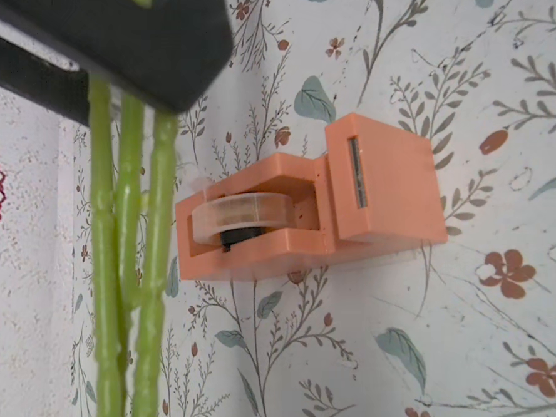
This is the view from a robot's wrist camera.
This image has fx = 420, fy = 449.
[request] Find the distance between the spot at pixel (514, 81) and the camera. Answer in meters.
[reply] approx. 0.205 m
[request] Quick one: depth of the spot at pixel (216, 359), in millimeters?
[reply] approx. 295 mm
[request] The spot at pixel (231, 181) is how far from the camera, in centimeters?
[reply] approx. 21.8 cm
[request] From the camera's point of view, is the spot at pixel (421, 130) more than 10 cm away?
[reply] yes
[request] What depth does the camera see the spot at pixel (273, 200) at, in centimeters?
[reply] approx. 19.6 cm
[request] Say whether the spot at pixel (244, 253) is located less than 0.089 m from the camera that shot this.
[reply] no
